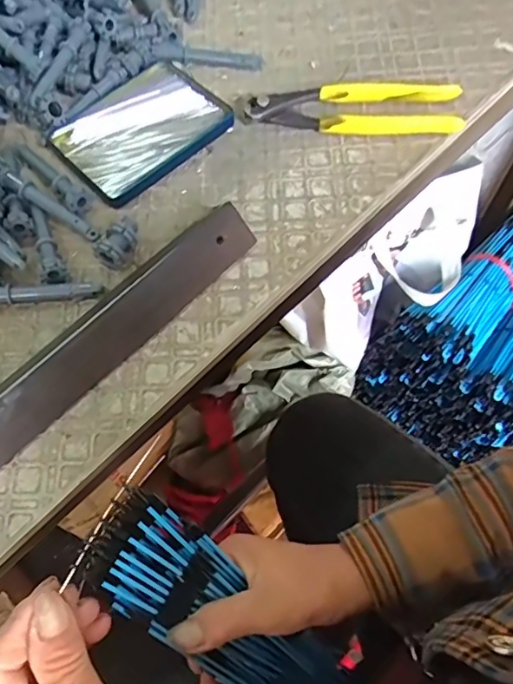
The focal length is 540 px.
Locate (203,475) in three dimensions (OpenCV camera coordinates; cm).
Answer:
(-10.4, 26.0, 102.5)

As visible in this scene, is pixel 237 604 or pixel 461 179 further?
pixel 461 179

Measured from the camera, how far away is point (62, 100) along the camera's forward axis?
0.485 metres

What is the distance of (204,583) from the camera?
0.289m

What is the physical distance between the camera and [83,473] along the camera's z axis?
0.329m

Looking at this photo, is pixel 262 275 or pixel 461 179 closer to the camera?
pixel 262 275

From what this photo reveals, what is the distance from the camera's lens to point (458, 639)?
0.233m

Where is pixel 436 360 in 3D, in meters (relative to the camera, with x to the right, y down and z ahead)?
(0.257, 0.030, 0.809)

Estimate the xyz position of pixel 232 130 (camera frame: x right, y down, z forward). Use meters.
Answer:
(-0.022, -0.171, 0.462)

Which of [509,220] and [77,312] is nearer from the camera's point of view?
[77,312]

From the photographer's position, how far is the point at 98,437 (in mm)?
339

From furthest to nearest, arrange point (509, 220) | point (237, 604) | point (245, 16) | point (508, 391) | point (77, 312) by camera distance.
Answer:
point (509, 220), point (508, 391), point (245, 16), point (77, 312), point (237, 604)

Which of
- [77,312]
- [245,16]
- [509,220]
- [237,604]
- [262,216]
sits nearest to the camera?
[237,604]

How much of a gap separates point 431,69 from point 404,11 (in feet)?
0.246

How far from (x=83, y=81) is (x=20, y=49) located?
0.053m

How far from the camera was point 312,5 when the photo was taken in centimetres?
53.0

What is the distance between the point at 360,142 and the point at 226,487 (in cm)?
73.0

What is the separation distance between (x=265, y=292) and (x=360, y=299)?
1.644 feet

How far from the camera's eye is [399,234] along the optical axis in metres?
0.809

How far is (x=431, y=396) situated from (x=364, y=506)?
40.4 cm

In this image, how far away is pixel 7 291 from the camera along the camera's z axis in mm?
375

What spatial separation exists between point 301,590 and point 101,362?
19.1cm

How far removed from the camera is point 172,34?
0.498 m
